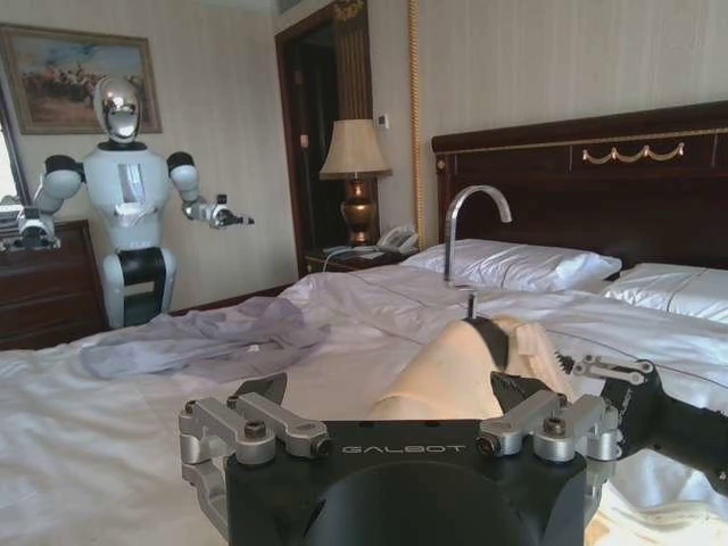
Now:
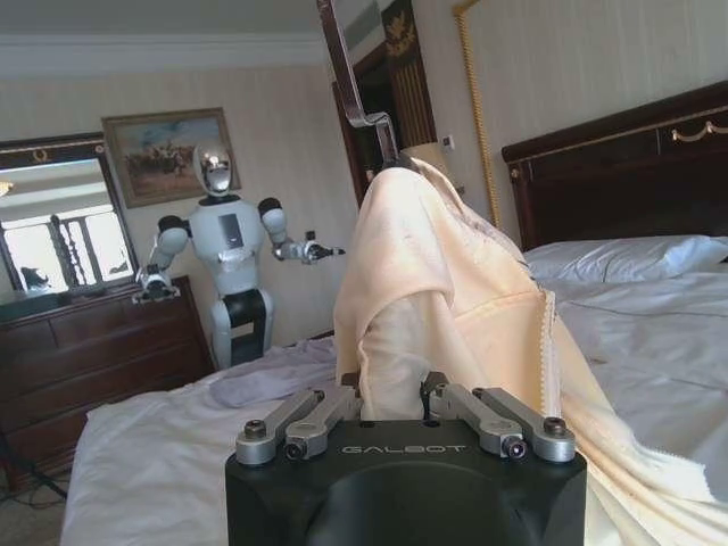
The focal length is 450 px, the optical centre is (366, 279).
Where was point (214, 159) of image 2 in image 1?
[118, 101]
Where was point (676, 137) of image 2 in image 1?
[586, 157]
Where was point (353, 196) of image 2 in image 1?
[284, 161]
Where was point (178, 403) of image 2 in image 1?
[42, 365]
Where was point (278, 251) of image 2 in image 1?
[188, 210]
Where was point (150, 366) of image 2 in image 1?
[34, 314]
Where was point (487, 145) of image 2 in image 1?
[419, 131]
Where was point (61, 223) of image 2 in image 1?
out of view
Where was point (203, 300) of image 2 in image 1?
[105, 248]
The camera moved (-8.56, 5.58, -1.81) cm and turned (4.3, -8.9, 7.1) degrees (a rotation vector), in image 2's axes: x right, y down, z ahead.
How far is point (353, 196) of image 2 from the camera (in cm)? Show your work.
Same point in image 1: (284, 161)
Lens distortion: small
Corrected for the turn = (284, 161) rotated by (-4.3, 8.9, -7.1) degrees = (344, 205)
Shift in x = 344 - 353 = -9 px, too small to triangulate
Depth ≈ 389.0 cm
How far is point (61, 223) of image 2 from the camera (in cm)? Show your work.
Same point in image 1: out of view, so can't triangulate
Depth ≈ 281.2 cm
